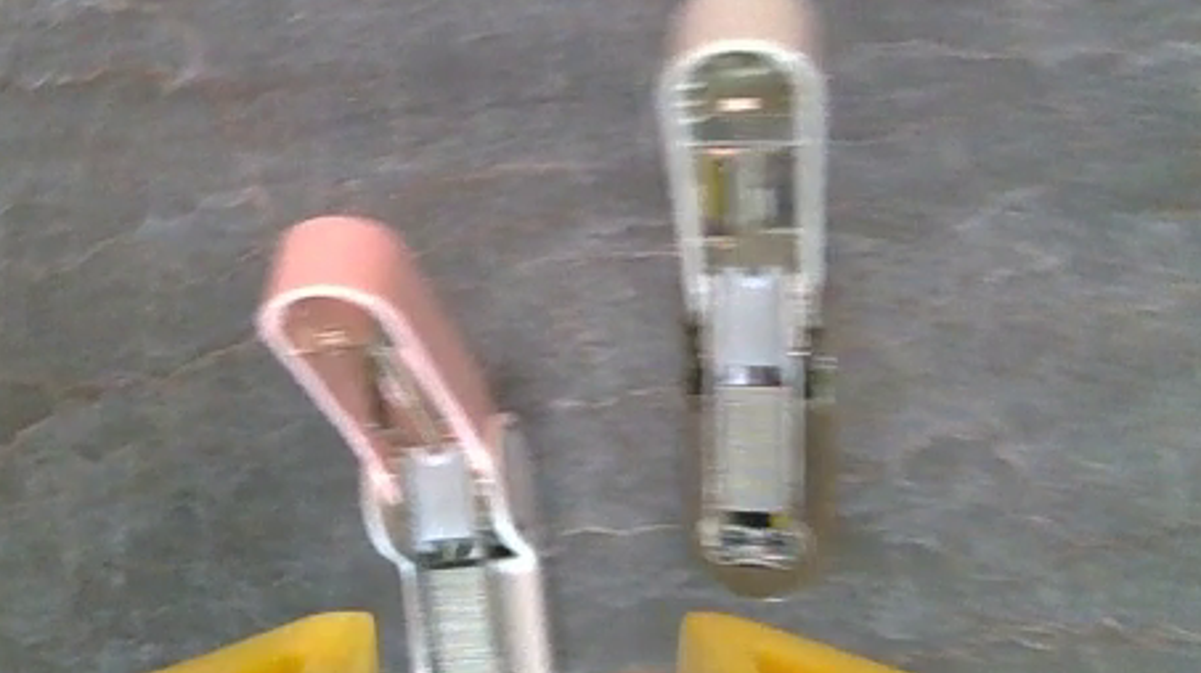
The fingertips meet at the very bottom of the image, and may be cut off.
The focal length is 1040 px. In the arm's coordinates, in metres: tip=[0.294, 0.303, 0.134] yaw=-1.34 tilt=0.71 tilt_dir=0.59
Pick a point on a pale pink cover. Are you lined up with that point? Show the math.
Pale pink cover: pixel (343, 276)
Where the gripper would land if it went straight down: (699, 573)
Gap right in the image: about -0.044 m
Gap up in the image: about 0.047 m
Image right, in the arm's axes = (cos(yaw), sin(yaw)) = (cos(-1.34), sin(-1.34)) = (0.229, -0.973)
Image up, in the arm's axes = (-sin(yaw), cos(yaw)) = (0.973, 0.229)
Move = gap right * image right + gap up * image up = -0.044 * (0.229, -0.973) + 0.047 * (0.973, 0.229) = (0.036, 0.054) m
Target = tip + move = (0.294, 0.303) + (0.036, 0.054) = (0.330, 0.357) m
Length of the move = sqrt(0.036^2 + 0.054^2) = 0.065 m
Lined up (within 0.02 m)? 0.065 >= 0.02, so no
